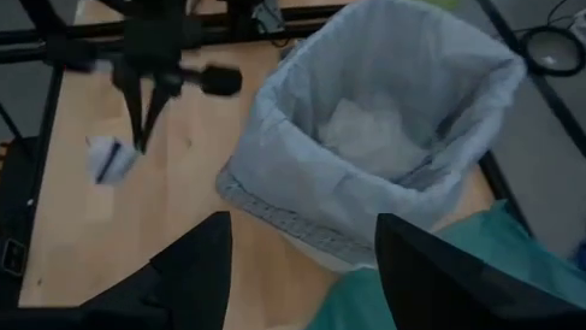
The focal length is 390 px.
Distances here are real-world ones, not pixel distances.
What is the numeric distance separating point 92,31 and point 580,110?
1.874m

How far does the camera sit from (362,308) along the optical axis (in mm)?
524

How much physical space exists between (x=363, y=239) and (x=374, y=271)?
22.5cm

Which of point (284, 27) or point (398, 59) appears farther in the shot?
point (284, 27)

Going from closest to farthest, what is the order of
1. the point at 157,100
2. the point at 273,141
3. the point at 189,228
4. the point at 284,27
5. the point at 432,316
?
1. the point at 432,316
2. the point at 273,141
3. the point at 157,100
4. the point at 189,228
5. the point at 284,27

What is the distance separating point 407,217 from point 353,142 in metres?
0.177

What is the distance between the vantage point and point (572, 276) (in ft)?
1.758

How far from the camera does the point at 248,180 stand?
35.1 cm

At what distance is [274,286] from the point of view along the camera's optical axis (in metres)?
0.545

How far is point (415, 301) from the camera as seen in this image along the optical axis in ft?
0.270

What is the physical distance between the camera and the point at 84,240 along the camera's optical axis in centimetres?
55.5

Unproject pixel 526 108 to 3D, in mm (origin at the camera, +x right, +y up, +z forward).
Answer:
(971, 235, 1703)

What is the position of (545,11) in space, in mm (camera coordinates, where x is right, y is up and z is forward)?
(1258, 769, 2036)

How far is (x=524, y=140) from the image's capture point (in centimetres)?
161.8

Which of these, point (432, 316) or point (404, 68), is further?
point (404, 68)

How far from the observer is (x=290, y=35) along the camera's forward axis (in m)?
0.801

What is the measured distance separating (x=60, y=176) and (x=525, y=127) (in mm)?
1692
